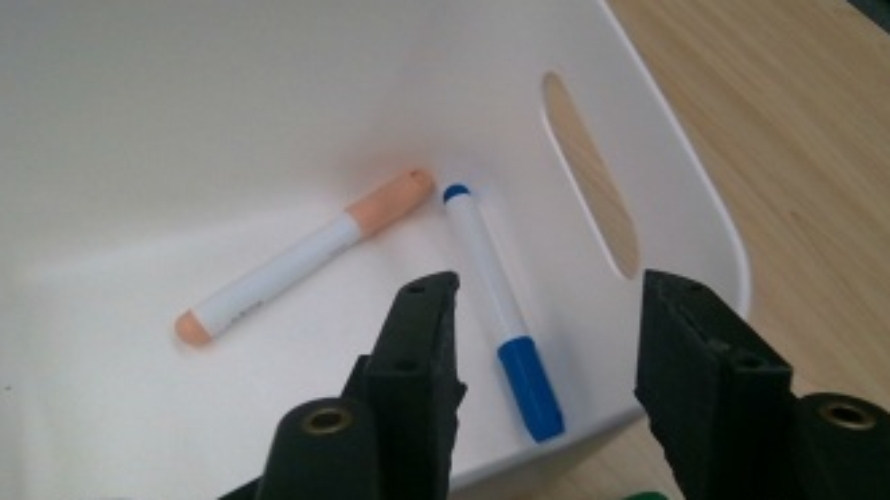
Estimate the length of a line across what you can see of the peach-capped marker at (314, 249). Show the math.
True size ≈ 13.2 cm
Opposite edges: (182, 336), (430, 175)
Size in the image = √((430 − 182)² + (336 − 175)²) = 296 px
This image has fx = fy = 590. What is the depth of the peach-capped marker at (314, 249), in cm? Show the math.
Depth = focal length × true size ÷ size in the image = 590 × 13.2 ÷ 296 = 26.3 cm
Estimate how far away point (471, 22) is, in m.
0.223
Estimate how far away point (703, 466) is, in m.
0.073
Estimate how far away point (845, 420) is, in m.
0.066
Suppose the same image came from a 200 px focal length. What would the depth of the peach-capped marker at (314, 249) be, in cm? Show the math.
Depth = focal length × true size ÷ size in the image = 200 × 13.2 ÷ 296 = 8.9 cm
